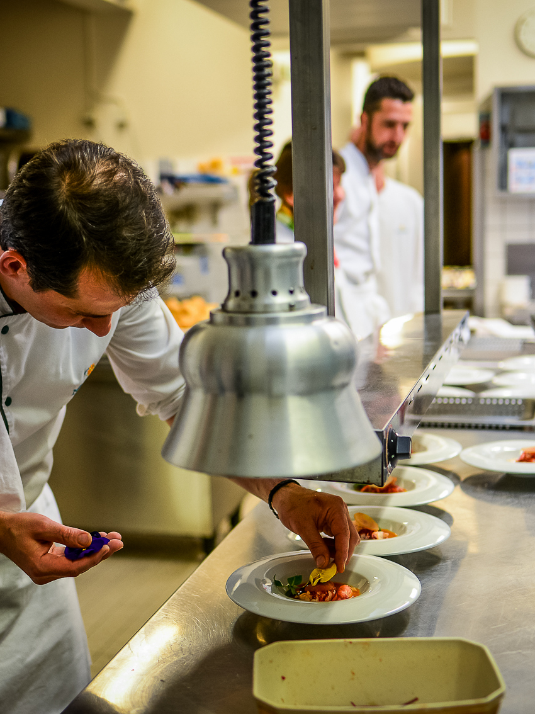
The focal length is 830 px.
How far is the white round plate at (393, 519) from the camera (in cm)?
162.4
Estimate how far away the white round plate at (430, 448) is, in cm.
220.3
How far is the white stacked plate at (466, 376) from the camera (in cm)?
313.1
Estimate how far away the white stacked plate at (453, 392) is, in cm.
287.3
